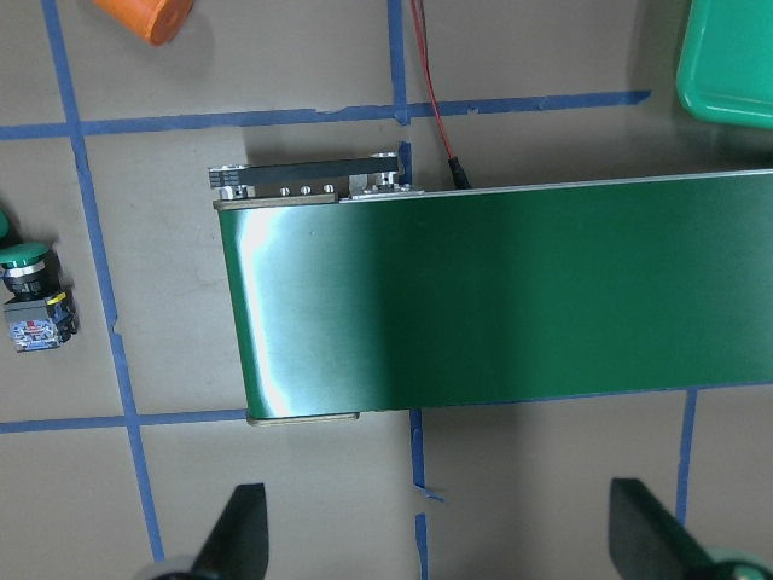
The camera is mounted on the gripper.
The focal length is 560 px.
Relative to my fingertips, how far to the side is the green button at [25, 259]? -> Measured left/right from the fingertips, the green button at [25, 259] sits 27.7cm to the left.
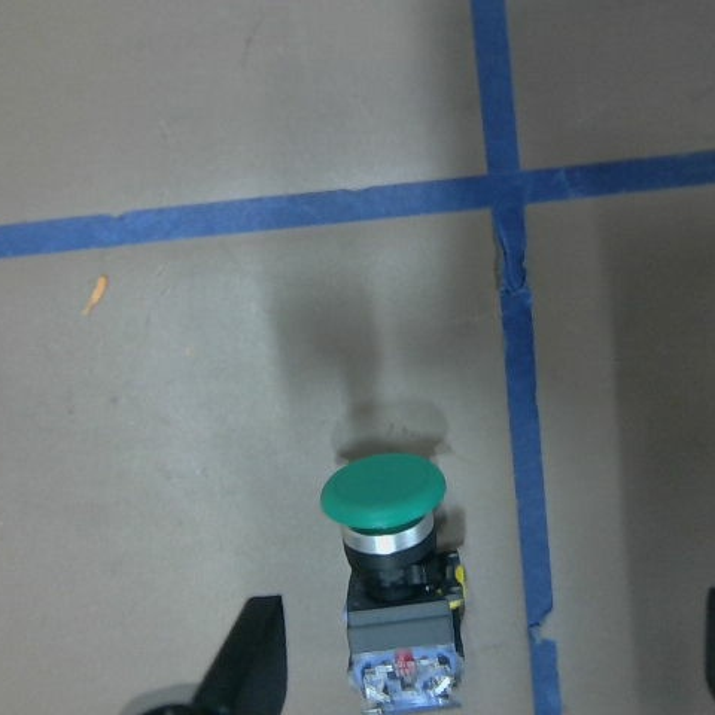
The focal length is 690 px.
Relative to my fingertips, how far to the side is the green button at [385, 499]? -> Measured left/right from the fingertips, the green button at [385, 499] sits 2.8cm to the left.
